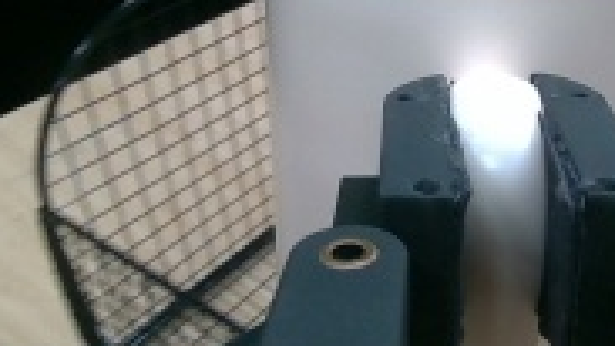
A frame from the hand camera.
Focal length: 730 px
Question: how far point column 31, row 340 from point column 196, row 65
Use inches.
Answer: 10 inches or so.

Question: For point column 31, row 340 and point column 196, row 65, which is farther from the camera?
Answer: Point column 196, row 65, by depth.

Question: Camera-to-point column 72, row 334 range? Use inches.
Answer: Estimated at 15 inches.

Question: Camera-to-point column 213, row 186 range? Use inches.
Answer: 18 inches from the camera.

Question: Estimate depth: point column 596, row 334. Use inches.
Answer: 3 inches.

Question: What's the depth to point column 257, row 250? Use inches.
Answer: 16 inches.

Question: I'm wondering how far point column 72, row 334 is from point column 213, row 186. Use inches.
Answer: Straight line: 5 inches.

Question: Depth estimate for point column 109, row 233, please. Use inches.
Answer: Maybe 17 inches.

